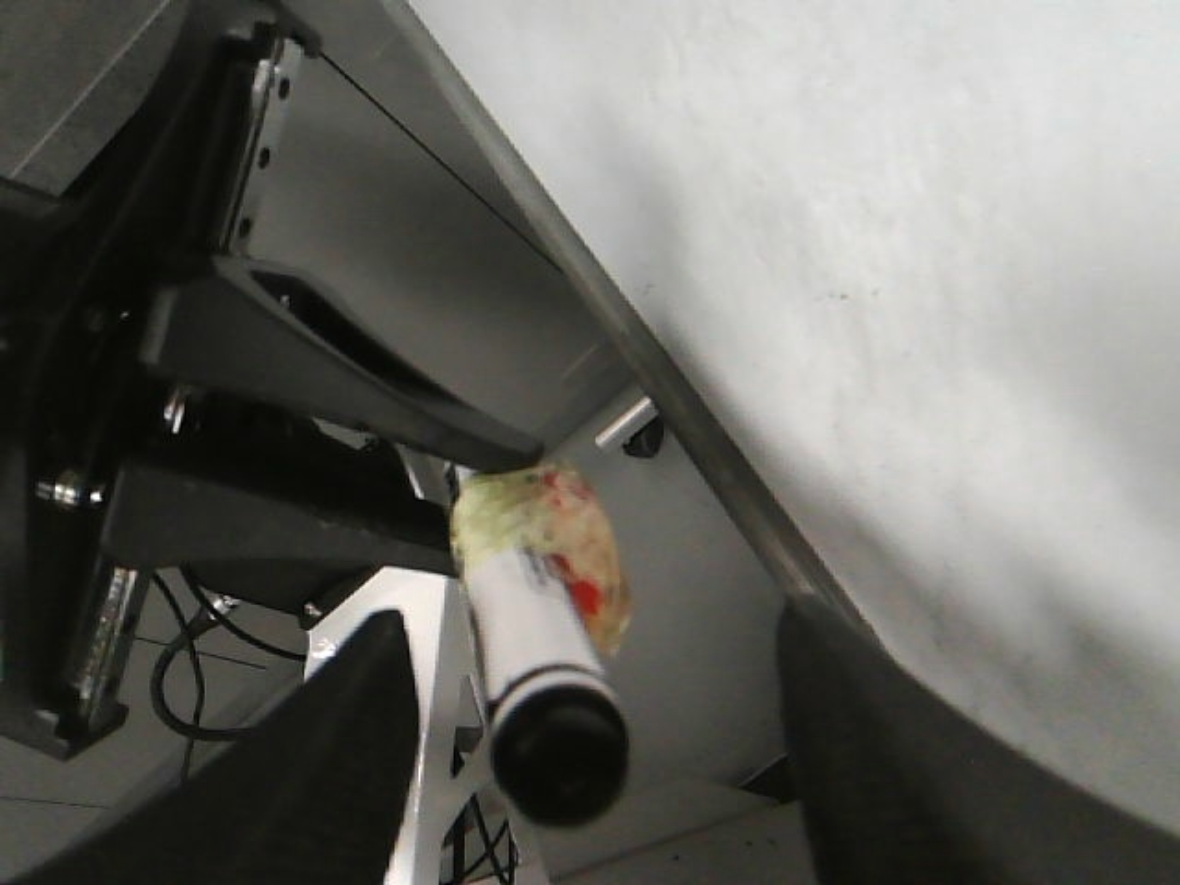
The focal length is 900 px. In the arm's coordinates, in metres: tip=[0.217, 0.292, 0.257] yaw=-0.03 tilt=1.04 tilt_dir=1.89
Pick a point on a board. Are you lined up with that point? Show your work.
Board: at (922, 238)
Where the gripper would land if lowered straight down: (602, 668)
Gap right in the picture ≈ 0.049 m
Gap up in the picture ≈ 0.092 m
Picture right, in the arm's axes = (cos(yaw), sin(yaw)) = (cos(-0.03), sin(-0.03)) = (1.000, -0.030)
Picture up, in the arm's axes = (-sin(yaw), cos(yaw)) = (0.030, 1.000)
Move = gap right * picture right + gap up * picture up = 0.049 * (1.000, -0.030) + 0.092 * (0.030, 1.000) = (0.052, 0.091) m
Target = tip + move = (0.217, 0.292) + (0.052, 0.091) = (0.269, 0.383) m
Length of the move = sqrt(0.052^2 + 0.091^2) = 0.105 m
Lined up (within 0.02 m)? 0.105 >= 0.02, so no
